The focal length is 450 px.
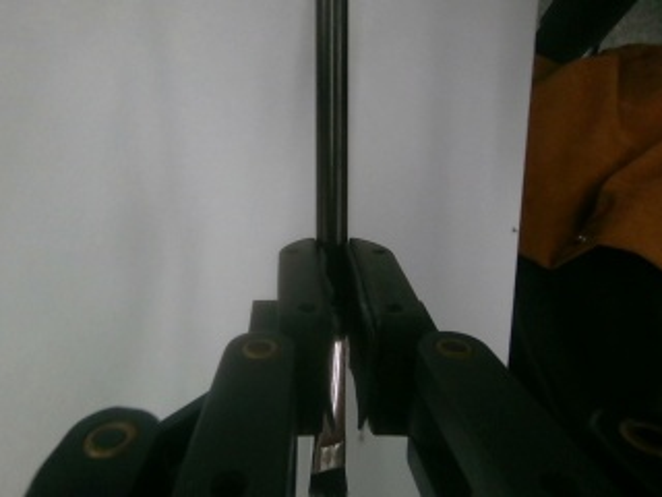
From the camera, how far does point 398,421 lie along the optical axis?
78mm

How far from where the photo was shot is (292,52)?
0.656ft

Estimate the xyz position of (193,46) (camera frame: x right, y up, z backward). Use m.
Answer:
(-0.060, 0.087, -0.189)

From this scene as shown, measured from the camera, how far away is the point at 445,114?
0.21 meters

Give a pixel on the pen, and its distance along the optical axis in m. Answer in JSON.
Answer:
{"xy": [329, 125], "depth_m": 0.088}

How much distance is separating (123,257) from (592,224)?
24.7 centimetres

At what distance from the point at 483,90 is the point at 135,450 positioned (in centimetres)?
21.6

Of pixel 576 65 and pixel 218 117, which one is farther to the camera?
pixel 576 65

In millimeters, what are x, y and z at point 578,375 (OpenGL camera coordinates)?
(139, -72, -267)

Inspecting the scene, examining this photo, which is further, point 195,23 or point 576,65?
point 576,65

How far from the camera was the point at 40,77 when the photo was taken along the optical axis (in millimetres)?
171

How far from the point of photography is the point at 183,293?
0.17m

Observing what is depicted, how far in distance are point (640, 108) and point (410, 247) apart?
0.696 ft

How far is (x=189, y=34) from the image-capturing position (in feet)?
0.62

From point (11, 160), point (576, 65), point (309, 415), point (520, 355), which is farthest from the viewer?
point (576, 65)

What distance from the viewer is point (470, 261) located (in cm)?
20.0

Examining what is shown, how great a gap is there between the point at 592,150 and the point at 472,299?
0.17m

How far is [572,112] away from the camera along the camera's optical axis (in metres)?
0.31
